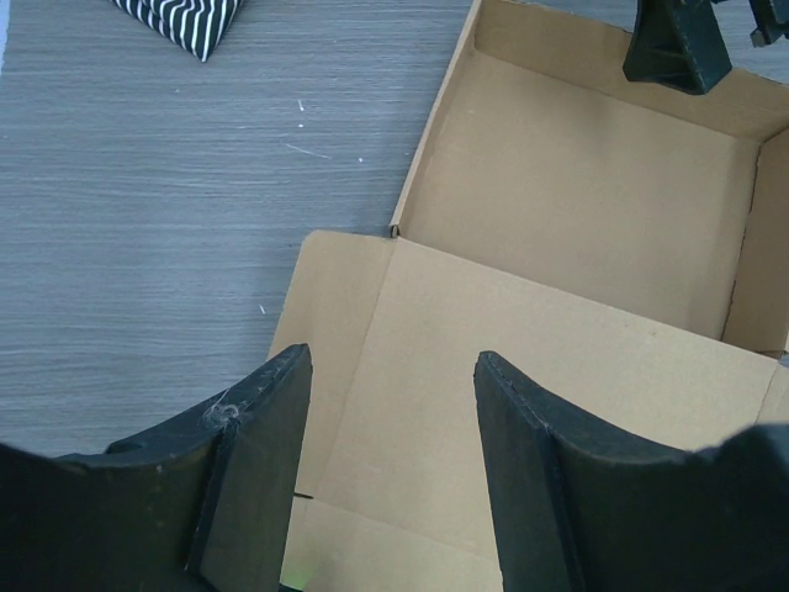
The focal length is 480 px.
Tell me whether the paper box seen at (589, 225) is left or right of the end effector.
right
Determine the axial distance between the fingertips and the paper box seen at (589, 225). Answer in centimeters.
19.8 cm
